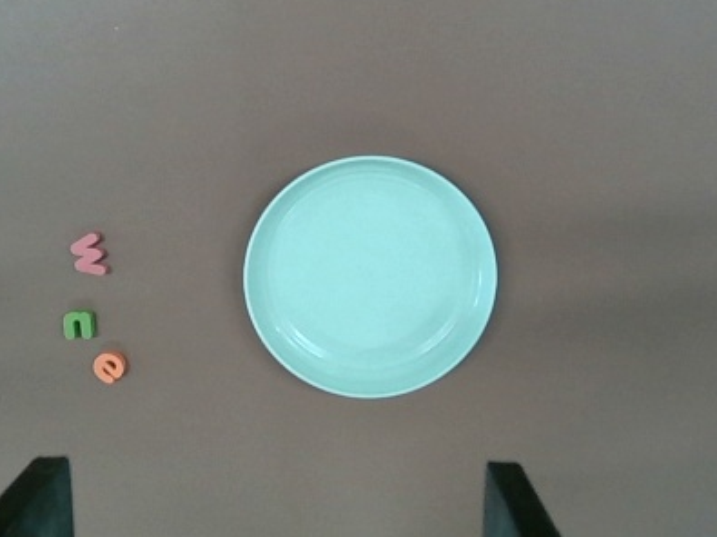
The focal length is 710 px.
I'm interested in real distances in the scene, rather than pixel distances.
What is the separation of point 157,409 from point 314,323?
0.520 feet

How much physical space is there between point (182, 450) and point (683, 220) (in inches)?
18.17

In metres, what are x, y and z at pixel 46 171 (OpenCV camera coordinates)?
(-0.250, -0.078, 0.548)

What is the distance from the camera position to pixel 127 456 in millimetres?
618

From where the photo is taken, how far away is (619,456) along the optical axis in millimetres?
627

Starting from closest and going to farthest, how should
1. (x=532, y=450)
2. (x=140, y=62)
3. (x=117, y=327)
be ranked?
(x=140, y=62) < (x=117, y=327) < (x=532, y=450)

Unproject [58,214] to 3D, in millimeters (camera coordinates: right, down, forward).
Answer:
(-243, -43, 558)

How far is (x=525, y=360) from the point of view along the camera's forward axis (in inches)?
23.63

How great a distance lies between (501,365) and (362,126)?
0.763ft

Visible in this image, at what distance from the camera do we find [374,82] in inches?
21.07

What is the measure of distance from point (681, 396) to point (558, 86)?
0.938ft

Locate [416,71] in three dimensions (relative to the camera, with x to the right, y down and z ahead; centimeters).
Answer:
(4.4, -15.2, 53.4)

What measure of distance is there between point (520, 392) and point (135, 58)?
416 mm

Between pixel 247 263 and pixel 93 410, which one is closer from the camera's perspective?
pixel 247 263

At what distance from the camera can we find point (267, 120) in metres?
0.541

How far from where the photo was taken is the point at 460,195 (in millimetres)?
537

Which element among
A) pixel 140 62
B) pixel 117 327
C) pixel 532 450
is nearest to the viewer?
pixel 140 62

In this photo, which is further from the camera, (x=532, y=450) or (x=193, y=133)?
(x=532, y=450)

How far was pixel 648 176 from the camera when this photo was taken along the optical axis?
0.560 meters

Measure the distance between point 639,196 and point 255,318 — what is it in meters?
0.321

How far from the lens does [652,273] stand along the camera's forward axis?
0.582m

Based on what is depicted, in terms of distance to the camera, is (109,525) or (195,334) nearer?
(195,334)

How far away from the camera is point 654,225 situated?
1.873ft
